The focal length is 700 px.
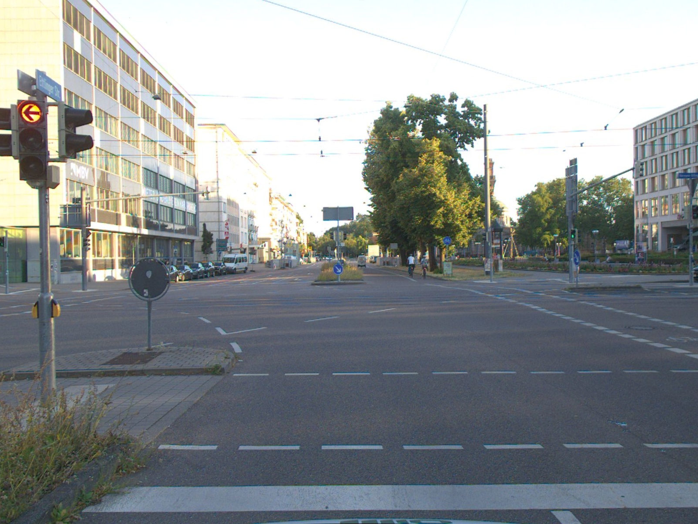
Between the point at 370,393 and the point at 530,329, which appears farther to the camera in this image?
the point at 530,329

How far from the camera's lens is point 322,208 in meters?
46.1

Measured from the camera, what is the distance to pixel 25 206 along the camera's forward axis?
52.7 metres

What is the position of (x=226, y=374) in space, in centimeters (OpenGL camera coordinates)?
(-168, -147, -973)

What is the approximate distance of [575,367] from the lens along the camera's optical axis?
10231 millimetres

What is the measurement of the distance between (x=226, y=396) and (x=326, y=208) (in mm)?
38290

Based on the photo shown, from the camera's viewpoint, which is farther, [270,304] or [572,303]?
[270,304]

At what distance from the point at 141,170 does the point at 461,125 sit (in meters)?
33.2

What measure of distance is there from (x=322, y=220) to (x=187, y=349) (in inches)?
1350

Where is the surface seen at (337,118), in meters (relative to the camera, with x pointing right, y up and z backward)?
(-0.35, 4.11, -21.13)

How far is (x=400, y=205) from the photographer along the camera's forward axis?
63.9 meters

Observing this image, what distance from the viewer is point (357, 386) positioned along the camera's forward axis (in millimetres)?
8894

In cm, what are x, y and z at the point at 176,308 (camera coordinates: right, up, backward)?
(-559, -144, -2292)

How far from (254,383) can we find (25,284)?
45773 mm

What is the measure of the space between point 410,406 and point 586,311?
12704 millimetres

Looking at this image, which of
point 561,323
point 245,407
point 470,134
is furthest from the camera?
point 470,134

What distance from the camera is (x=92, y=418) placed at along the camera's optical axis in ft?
16.0

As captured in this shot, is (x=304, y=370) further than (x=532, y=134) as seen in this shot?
No

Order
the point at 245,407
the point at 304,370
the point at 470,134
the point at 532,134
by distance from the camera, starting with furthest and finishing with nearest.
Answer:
1. the point at 470,134
2. the point at 532,134
3. the point at 304,370
4. the point at 245,407

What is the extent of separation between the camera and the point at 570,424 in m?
6.81

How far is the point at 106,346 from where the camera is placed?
13491 mm

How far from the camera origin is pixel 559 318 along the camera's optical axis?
680 inches

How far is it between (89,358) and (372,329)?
647cm
